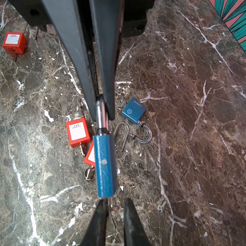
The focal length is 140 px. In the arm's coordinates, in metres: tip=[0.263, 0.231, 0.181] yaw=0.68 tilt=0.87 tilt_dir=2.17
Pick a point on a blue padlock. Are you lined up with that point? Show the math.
Blue padlock: pixel (104, 164)
Going straight down, the gripper lands at: (102, 195)
Error right in the picture: about -0.007 m
Error up in the picture: about 0.022 m
Picture right, in the arm's axes = (cos(yaw), sin(yaw)) = (cos(0.68), sin(0.68)) = (0.778, 0.629)
Picture up, in the arm's axes = (-sin(yaw), cos(yaw)) = (-0.629, 0.778)
Move = error right * picture right + error up * picture up = -0.007 * (0.778, 0.629) + 0.022 * (-0.629, 0.778) = (-0.019, 0.013) m
Target = tip + move = (0.263, 0.231) + (-0.019, 0.013) = (0.244, 0.244) m
Distance to move = sqrt((-0.019)^2 + 0.013^2) = 0.023 m
Lined up (within 0.02 m)? 0.023 >= 0.02, so no
